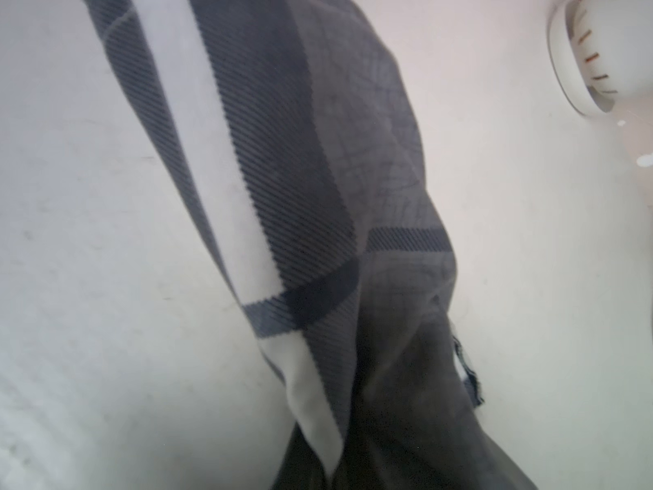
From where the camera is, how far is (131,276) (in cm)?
8.2

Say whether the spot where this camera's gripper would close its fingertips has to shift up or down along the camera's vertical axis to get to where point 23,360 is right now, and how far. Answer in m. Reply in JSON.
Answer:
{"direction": "up", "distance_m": 0.023}

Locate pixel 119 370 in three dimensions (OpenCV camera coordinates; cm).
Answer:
(-6.0, 3.4, 7.9)

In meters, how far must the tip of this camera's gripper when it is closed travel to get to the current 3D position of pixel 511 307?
0.16

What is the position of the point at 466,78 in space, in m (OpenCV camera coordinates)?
(0.098, -0.110, 0.195)

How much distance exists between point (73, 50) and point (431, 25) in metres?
0.19

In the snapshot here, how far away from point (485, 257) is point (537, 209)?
8.9cm

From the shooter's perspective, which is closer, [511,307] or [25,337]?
[25,337]

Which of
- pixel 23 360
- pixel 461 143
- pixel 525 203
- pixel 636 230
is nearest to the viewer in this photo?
pixel 23 360

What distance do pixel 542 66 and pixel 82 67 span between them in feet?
1.16

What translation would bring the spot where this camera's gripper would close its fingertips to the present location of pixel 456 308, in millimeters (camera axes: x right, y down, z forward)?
(75, -17, 61)

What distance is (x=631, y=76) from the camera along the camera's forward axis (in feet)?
0.89

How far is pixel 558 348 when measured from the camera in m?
0.21

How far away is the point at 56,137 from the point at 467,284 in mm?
190

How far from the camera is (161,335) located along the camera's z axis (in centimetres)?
8.5

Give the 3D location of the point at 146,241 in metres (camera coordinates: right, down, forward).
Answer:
(-0.057, -0.001, 0.085)

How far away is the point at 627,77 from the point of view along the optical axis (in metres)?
0.27

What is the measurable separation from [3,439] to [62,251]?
0.145 feet

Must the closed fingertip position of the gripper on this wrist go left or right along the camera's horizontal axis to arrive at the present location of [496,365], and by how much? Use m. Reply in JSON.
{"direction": "right", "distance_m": 0.105}

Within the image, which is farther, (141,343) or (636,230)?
(636,230)

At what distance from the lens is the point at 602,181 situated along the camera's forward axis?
1.018ft

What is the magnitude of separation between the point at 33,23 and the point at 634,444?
482 millimetres

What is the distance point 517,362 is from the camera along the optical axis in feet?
0.60

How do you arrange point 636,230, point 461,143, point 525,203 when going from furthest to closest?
1. point 636,230
2. point 525,203
3. point 461,143

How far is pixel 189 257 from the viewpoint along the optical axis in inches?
3.58

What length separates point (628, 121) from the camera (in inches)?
14.34

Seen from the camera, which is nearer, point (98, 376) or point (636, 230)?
point (98, 376)
